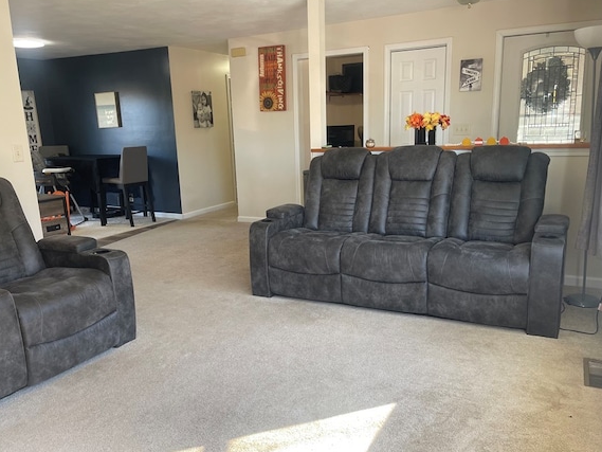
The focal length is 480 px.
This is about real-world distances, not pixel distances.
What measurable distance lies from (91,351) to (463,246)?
234cm

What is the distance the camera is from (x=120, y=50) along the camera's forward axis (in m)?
6.88

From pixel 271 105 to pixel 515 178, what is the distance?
3.67 m

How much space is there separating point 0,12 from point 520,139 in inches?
185

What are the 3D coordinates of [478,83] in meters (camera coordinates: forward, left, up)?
(5.04, -1.85, 1.48)

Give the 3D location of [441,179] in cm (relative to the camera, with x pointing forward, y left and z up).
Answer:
(355, -103, 34)

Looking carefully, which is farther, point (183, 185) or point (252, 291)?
point (183, 185)

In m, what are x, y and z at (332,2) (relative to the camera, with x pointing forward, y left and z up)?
(4.61, -0.30, 2.13)

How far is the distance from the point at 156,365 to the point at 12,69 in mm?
2349

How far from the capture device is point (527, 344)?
8.98 feet

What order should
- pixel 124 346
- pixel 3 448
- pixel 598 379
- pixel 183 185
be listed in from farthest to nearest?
pixel 183 185
pixel 124 346
pixel 598 379
pixel 3 448

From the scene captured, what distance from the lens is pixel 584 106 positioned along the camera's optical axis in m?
4.67

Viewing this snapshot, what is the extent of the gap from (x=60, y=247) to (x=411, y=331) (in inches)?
88.0

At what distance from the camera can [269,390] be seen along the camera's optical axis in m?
2.30

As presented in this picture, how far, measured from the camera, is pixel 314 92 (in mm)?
4555

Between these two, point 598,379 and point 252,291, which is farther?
point 252,291

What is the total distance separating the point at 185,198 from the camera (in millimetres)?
7119

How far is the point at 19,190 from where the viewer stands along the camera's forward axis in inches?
135

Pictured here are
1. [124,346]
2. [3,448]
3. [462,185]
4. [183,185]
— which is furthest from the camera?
[183,185]

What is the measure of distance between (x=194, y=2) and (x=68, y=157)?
3.77 m

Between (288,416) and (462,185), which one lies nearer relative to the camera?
(288,416)

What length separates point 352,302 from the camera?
3.32 m

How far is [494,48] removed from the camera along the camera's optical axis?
494cm
